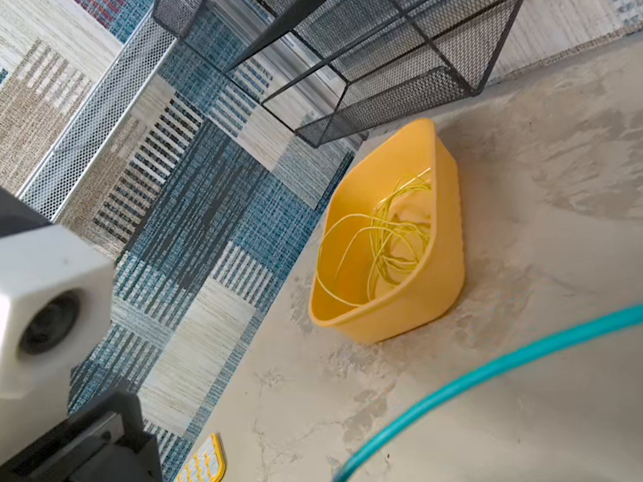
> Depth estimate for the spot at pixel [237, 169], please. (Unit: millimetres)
about 752 millimeters
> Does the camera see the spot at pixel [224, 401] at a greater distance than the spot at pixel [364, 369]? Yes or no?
yes
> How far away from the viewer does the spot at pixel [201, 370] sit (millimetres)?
about 723 millimeters
